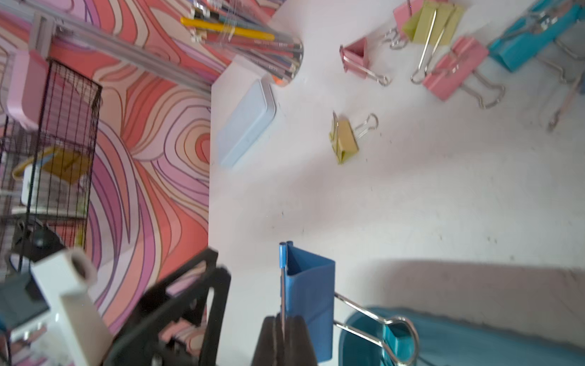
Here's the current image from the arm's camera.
### Compared to the spot at (372, 274), how much farther from the lens is the spot at (257, 249)? Roughly is fine.
17 cm

### distance camera the spot at (495, 287)
Roughly is fine.
21 cm

### Tell me: the spot at (211, 4) or the spot at (247, 246), which is nearer the camera?
The spot at (211, 4)

### Report the depth value at the spot at (57, 231). Roughly is fine.
41 cm

### Estimate depth: the spot at (277, 179). Roughly is fine.
45 cm

### Say how far the spot at (247, 246) is from the spot at (257, 249). Roughly is fine.
4 cm

